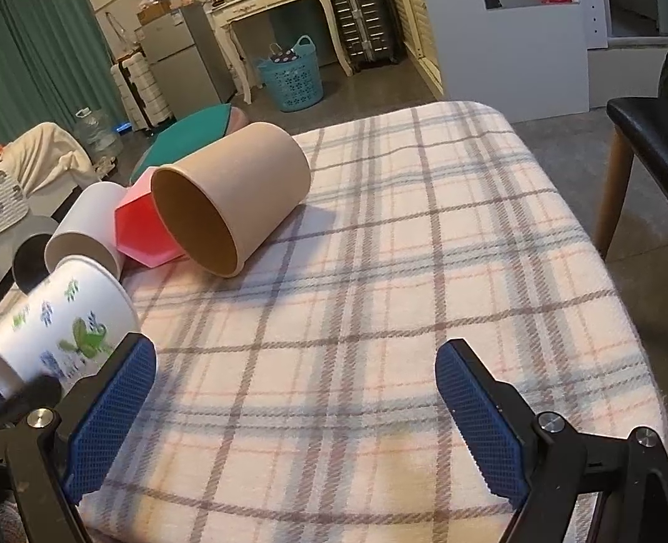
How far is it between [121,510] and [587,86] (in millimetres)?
1671

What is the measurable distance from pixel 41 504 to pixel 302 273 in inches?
8.10

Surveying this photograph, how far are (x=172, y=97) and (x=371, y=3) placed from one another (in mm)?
1552

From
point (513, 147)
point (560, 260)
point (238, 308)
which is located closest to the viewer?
point (560, 260)

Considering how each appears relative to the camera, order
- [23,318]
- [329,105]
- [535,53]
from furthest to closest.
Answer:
[329,105] → [535,53] → [23,318]

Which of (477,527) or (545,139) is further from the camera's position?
(545,139)

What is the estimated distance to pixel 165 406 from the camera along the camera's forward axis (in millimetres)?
193

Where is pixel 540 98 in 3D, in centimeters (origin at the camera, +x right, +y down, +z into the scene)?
(79.2, -61.6, 118.5)

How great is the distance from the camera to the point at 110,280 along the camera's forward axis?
190mm

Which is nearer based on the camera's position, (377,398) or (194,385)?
(377,398)

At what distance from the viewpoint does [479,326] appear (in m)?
0.18

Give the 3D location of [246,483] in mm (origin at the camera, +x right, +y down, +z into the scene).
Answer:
(-36, 96, 151)

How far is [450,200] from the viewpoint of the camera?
0.25 m

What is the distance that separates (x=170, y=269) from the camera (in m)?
0.29

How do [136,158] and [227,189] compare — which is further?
[136,158]

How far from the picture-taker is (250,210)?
228 millimetres

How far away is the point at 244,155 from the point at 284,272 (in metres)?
0.08

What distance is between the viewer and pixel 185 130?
72.8 centimetres

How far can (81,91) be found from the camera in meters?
2.71

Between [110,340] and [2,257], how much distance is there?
139.9 cm

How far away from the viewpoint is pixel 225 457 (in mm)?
163

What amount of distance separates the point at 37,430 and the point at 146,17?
113.49 inches

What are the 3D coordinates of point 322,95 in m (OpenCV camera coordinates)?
(-0.052, -1.017, 2.071)
